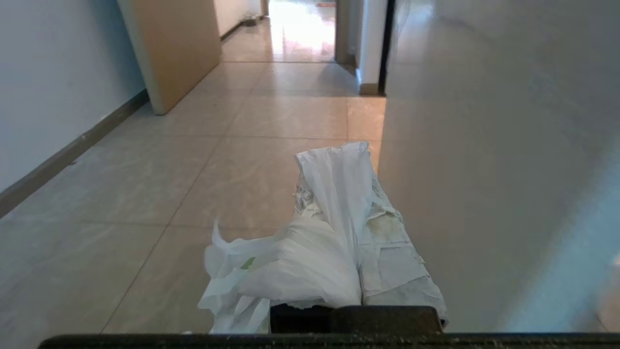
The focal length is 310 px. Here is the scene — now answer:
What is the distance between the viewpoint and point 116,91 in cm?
169.4

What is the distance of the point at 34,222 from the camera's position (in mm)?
1098

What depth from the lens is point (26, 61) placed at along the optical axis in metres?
1.200

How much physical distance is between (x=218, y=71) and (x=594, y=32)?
2545mm

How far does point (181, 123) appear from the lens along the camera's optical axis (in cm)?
170.3

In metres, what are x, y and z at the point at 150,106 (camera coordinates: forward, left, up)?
(1.899, 0.972, 0.429)

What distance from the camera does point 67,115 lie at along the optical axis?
139.2 centimetres

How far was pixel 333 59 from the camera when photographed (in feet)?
8.685

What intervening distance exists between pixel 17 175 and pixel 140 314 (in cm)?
84.7

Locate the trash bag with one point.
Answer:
[295, 272]

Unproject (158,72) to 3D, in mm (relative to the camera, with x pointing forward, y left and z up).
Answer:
(1688, 822, 562)

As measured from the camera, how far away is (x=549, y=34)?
17.0 centimetres

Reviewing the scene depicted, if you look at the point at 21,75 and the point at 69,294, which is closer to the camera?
the point at 69,294

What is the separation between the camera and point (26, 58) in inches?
47.22

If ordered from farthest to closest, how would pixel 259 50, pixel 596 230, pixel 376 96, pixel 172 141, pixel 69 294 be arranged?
pixel 259 50, pixel 376 96, pixel 172 141, pixel 69 294, pixel 596 230

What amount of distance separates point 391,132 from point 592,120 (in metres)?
0.554

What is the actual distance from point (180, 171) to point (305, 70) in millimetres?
1445

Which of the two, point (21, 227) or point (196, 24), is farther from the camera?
point (196, 24)
